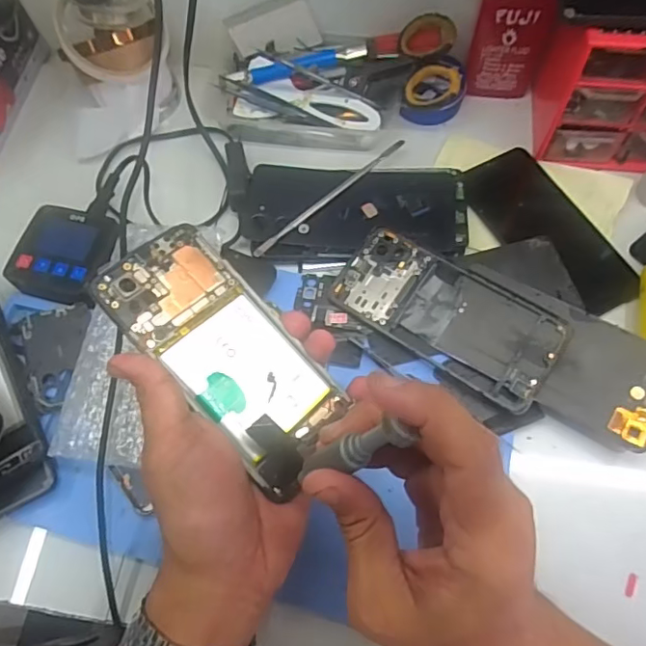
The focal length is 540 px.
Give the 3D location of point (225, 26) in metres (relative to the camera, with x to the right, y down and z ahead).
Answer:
(-0.088, -0.267, 0.486)

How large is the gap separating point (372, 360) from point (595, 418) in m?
0.15

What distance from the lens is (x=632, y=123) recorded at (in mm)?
421

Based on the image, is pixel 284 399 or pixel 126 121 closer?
pixel 284 399

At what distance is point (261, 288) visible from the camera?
0.41 metres

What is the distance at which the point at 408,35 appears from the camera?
1.481ft

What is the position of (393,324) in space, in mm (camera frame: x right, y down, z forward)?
(51, 1, 390)

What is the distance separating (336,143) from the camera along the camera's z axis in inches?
18.65

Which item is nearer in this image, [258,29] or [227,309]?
[227,309]

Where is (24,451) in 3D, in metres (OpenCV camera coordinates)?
(-0.190, 0.082, 0.343)

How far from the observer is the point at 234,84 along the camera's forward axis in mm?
475

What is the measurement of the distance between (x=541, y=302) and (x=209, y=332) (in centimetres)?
23.0

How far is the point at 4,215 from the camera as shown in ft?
1.54

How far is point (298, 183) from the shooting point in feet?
1.46

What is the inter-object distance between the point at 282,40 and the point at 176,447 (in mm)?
397

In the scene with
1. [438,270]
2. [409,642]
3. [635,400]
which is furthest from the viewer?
[438,270]

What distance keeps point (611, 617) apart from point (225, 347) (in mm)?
275

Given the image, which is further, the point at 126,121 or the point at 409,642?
the point at 126,121

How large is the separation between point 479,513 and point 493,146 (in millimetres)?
372

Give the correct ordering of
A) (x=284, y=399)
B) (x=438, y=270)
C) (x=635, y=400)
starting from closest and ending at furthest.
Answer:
(x=284, y=399), (x=635, y=400), (x=438, y=270)

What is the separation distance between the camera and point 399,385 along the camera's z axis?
0.637ft

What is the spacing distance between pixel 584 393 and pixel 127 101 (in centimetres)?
43.2

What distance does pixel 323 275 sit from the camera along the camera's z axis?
41.4 centimetres
